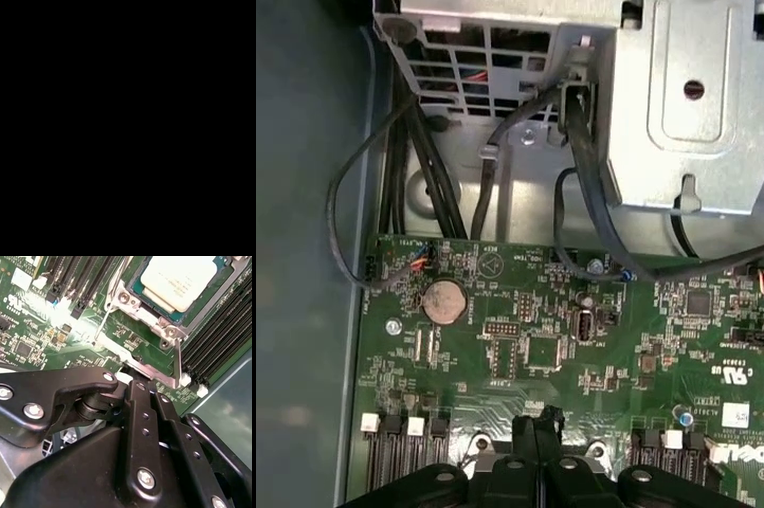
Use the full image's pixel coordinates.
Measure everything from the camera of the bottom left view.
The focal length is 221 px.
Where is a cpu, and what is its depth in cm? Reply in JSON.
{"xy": [177, 281], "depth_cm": 15.7}
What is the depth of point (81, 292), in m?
0.166
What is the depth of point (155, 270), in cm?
15.4
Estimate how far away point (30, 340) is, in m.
0.192
